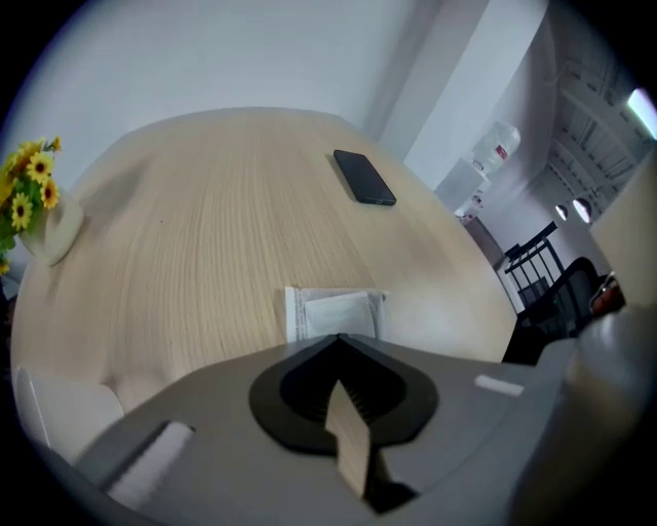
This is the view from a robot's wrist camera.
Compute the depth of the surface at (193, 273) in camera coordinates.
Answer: Approx. 108 millimetres
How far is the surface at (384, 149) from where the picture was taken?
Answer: Approx. 417 millimetres
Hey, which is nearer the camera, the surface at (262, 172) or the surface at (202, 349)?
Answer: The surface at (202, 349)
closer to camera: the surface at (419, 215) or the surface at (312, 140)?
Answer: The surface at (419, 215)
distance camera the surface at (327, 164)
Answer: Approx. 253 millimetres
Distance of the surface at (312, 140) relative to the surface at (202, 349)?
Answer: Approx. 418 millimetres
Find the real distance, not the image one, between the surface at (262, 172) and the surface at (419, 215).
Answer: Approx. 263 millimetres
